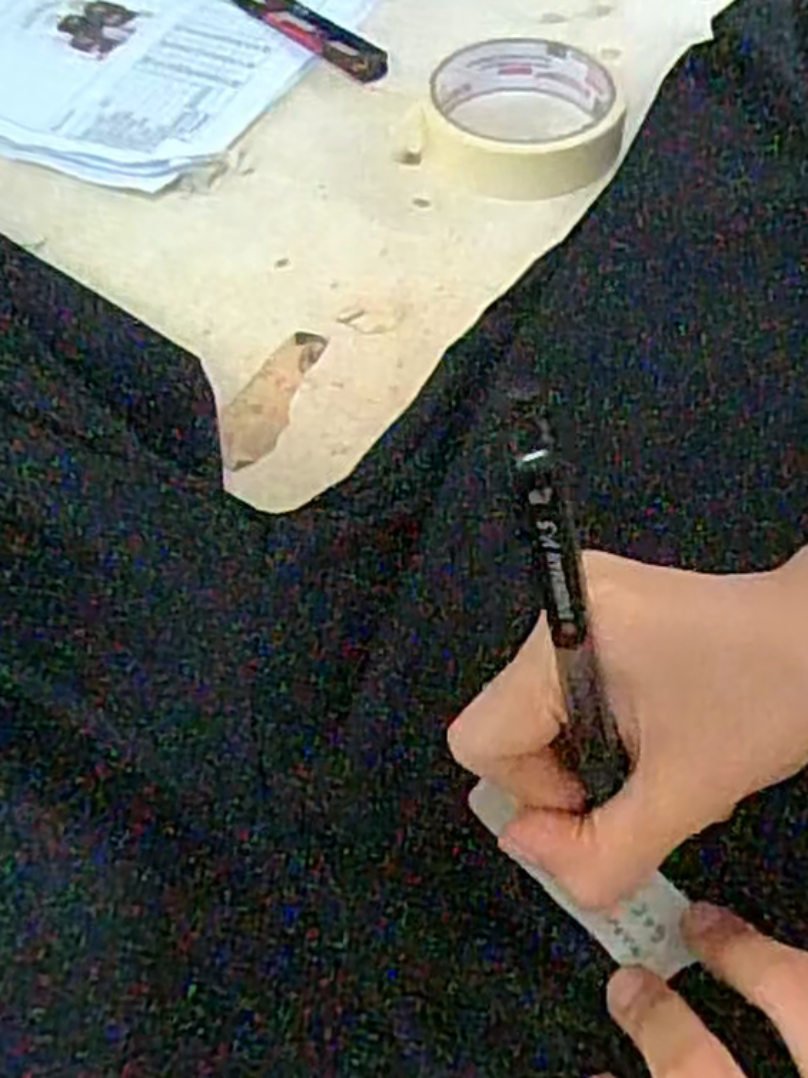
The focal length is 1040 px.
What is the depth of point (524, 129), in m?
0.451
